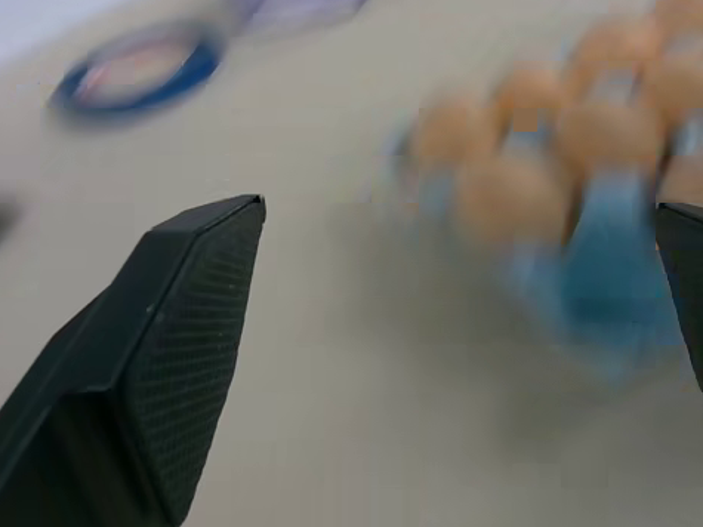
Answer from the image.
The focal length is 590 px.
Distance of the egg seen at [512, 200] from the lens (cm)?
18.9 cm
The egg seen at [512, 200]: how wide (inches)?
1.5 in
